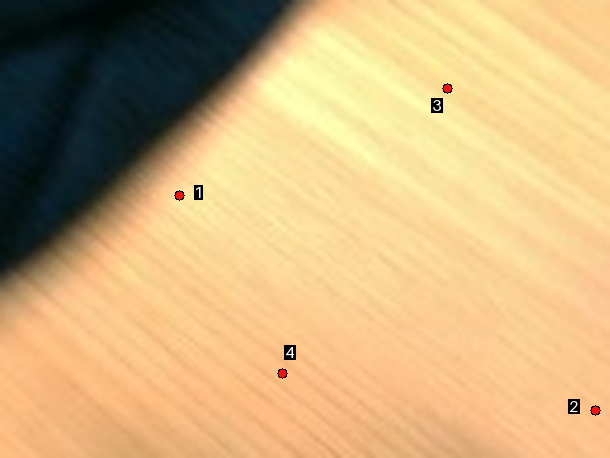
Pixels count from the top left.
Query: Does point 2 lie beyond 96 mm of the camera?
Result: Yes
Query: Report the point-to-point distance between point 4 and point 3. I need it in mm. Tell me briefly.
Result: Around 58 mm.
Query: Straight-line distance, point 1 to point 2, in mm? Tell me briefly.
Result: Around 72 mm, point to point.
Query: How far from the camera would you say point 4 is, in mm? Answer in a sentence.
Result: That's 136 mm.
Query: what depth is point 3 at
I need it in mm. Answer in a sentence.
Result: The depth is 157 mm.
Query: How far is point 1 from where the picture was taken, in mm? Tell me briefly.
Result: Maybe 148 mm.
